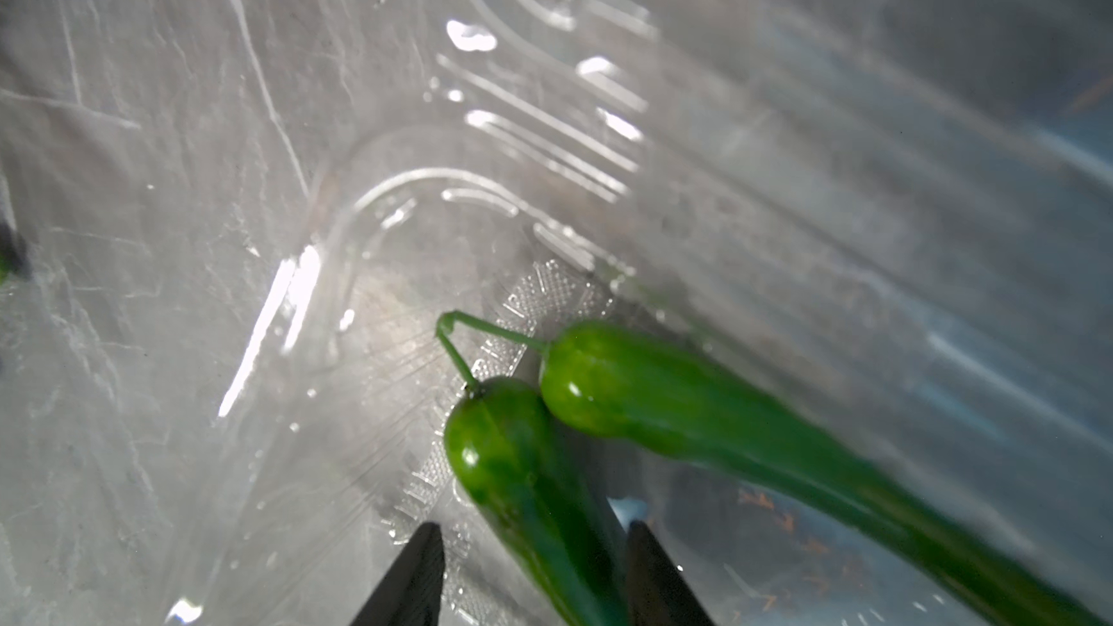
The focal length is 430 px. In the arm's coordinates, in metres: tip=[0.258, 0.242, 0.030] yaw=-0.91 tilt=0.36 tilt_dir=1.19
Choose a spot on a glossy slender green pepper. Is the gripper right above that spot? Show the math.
Glossy slender green pepper: pixel (503, 451)
Spot straight below the gripper: (534, 546)
Error right in the picture ~ -0.006 m
Error up in the picture ~ 0.022 m
Picture right, in the arm's axes = (cos(yaw), sin(yaw)) = (cos(-0.91), sin(-0.91)) = (0.614, -0.790)
Picture up, in the arm's axes = (-sin(yaw), cos(yaw)) = (0.790, 0.614)
Move = error right * picture right + error up * picture up = -0.006 * (0.614, -0.790) + 0.022 * (0.790, 0.614) = (0.014, 0.018) m
New position = tip + move = (0.258, 0.242) + (0.014, 0.018) = (0.272, 0.260) m
Distance to move = sqrt(0.014**2 + 0.018**2) = 0.023 m
Lined up (within 0.02 m)? 0.023 >= 0.02, so no
